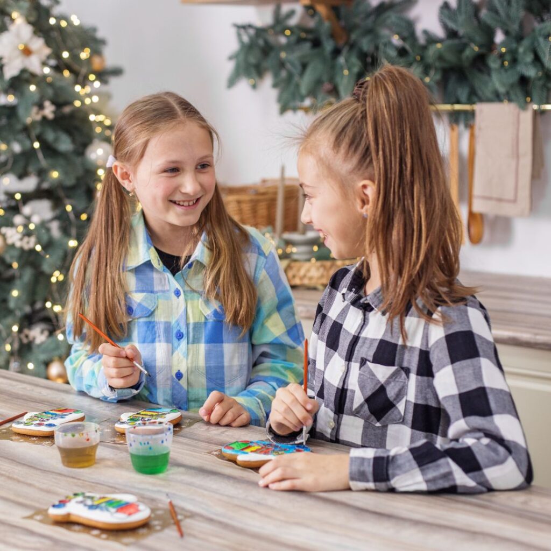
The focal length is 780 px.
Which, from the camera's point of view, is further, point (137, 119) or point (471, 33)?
point (471, 33)

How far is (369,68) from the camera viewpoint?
2.95 m

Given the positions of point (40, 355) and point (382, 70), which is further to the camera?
point (40, 355)

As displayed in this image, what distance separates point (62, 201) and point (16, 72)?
52cm

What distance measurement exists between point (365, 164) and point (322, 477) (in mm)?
504

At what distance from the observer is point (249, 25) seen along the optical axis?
3.21 meters

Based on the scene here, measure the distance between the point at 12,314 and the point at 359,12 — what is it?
1769 mm

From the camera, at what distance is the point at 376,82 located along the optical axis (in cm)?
122

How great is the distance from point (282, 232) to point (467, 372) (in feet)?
5.83

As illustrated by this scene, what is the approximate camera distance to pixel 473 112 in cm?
281

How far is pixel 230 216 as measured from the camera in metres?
1.83

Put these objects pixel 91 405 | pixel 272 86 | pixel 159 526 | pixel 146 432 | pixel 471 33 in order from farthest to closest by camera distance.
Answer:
pixel 272 86 → pixel 471 33 → pixel 91 405 → pixel 146 432 → pixel 159 526

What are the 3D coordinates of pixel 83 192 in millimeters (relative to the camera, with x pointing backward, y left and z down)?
(-3072, 753, -326)

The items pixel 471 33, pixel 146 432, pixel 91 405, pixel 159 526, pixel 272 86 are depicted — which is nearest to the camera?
pixel 159 526

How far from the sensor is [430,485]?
109cm

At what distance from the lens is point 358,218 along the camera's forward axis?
4.28 ft

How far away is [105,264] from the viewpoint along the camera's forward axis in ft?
5.62

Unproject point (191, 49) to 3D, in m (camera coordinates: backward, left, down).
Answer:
(-3.61, 0.39, -1.04)

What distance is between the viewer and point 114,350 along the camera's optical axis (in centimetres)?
151

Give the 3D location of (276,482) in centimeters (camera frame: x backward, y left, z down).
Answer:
(-112, 0, 30)

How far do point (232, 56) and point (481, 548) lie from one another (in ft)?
9.03

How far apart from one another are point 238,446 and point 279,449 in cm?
7
